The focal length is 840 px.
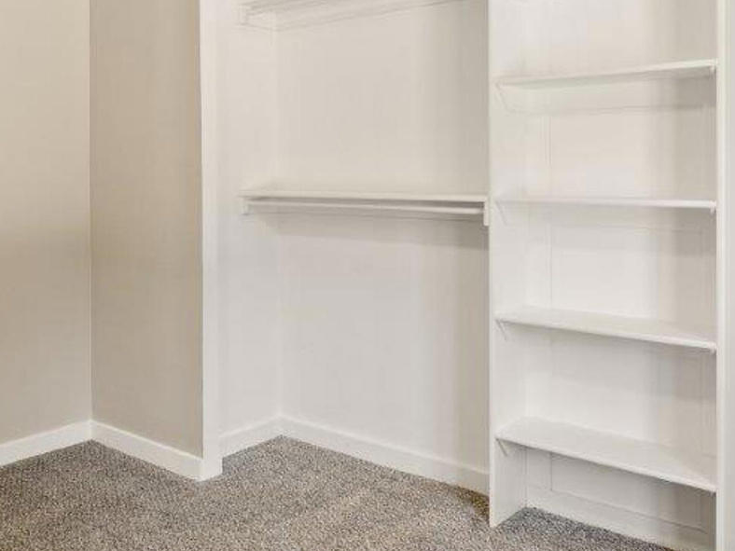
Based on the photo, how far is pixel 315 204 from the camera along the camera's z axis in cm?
355

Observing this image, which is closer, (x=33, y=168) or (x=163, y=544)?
(x=163, y=544)

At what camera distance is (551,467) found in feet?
11.1

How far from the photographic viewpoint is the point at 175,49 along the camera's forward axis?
11.1ft

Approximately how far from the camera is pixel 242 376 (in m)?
3.80

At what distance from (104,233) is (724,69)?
243 centimetres

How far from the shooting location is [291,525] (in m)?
3.13

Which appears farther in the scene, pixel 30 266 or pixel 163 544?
pixel 30 266

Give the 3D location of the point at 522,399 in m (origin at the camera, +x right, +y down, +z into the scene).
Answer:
(0.50, 0.42, 3.36)

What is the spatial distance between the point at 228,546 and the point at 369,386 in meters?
1.08

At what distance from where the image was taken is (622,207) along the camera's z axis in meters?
3.07

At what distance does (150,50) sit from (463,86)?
4.23 ft

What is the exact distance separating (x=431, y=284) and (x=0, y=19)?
2102 millimetres

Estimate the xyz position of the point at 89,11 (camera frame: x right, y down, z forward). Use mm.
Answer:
(-1278, -1229, 3661)

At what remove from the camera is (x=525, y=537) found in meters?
3.20

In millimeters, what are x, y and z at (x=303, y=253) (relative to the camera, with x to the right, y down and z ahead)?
(-304, -107, 3882)

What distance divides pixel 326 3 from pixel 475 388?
5.46ft

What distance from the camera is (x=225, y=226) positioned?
140 inches

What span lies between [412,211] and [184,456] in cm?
135

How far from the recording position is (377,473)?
3.70 m

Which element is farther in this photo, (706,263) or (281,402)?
(281,402)
